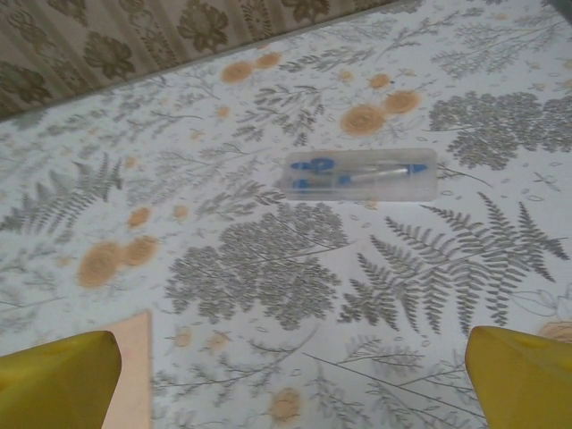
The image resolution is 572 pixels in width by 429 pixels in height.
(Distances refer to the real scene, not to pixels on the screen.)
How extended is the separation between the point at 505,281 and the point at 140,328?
0.889 feet

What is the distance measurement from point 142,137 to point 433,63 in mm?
328

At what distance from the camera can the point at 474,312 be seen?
226 mm

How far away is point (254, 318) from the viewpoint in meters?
0.260

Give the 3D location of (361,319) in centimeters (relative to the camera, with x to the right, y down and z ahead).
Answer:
(5.0, 7.3, 24.1)

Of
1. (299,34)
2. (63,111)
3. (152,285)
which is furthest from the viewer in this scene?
(63,111)

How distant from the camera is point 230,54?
0.450 m

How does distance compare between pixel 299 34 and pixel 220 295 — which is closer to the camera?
pixel 220 295

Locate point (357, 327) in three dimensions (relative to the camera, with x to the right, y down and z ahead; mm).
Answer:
(47, 78, 239)

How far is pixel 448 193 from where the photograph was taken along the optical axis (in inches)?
10.75

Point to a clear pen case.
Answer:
[362,174]

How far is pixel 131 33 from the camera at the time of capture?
0.457 meters

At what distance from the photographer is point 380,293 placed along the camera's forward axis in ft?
0.810

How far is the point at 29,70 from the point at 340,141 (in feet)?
1.522

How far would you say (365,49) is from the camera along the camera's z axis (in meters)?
0.388

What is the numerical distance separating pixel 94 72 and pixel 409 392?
0.551 m

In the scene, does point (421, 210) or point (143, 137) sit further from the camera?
point (143, 137)

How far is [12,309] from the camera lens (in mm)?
320
